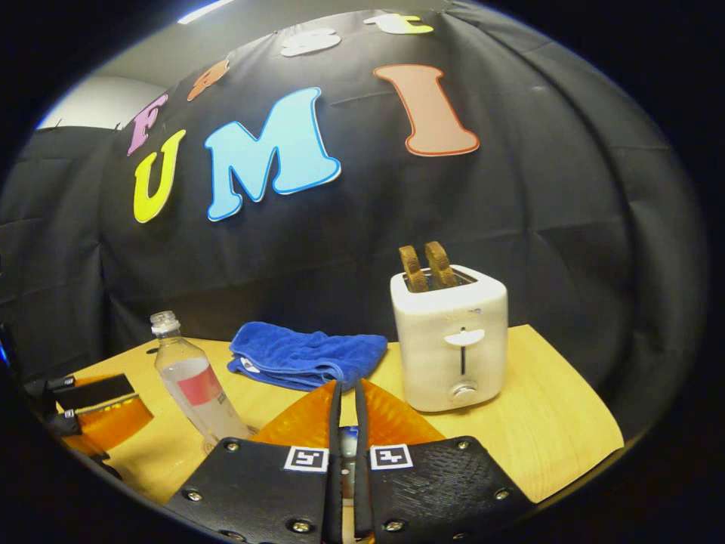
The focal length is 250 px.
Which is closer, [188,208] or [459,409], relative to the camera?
[459,409]

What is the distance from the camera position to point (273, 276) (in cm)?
48.7

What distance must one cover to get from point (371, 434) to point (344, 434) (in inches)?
0.43

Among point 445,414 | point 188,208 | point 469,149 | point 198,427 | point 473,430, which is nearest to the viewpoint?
point 198,427

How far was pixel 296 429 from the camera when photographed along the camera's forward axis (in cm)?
7.6

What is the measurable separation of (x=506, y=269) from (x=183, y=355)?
1.725ft

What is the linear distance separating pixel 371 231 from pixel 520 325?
388 mm

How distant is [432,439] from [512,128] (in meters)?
0.612

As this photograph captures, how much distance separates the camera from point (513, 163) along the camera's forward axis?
0.386 m

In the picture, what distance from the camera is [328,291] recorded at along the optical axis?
18.89 inches

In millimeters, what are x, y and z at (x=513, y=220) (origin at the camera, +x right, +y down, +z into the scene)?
(306, -119, 406)

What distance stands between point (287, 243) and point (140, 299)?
2.069 feet

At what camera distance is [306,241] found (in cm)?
46.4

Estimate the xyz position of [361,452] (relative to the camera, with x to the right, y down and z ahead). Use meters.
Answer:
(0.001, 0.069, 0.060)

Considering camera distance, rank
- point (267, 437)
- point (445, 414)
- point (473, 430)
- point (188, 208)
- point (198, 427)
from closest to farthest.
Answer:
point (267, 437)
point (198, 427)
point (473, 430)
point (445, 414)
point (188, 208)

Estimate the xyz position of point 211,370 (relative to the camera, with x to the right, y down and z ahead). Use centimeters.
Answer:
(-14.2, 10.6, 17.7)

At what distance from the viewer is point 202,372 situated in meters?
0.163

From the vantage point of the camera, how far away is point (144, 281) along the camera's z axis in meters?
0.538

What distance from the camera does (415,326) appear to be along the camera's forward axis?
0.712ft

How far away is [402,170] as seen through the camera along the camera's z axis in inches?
16.63

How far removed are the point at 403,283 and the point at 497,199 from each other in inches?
11.59

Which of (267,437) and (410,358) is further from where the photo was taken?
(410,358)

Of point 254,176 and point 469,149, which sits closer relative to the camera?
point 469,149
